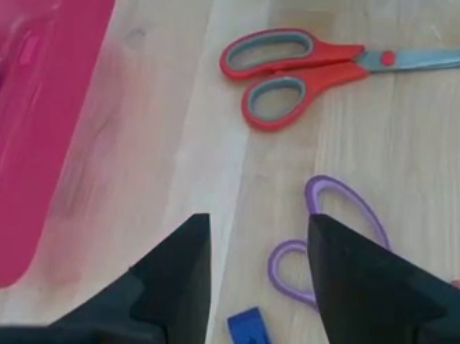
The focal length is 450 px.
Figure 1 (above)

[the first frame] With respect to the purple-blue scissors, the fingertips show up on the left side of the frame.
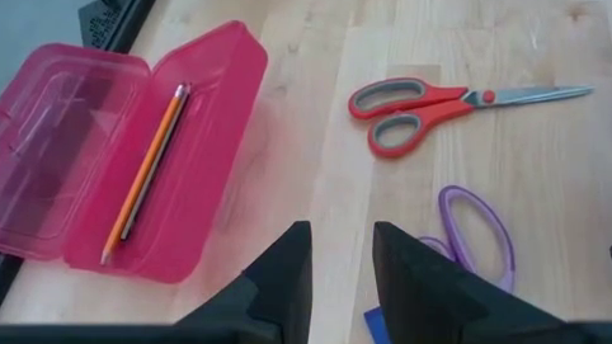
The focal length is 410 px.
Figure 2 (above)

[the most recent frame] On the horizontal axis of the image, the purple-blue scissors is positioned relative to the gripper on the right.
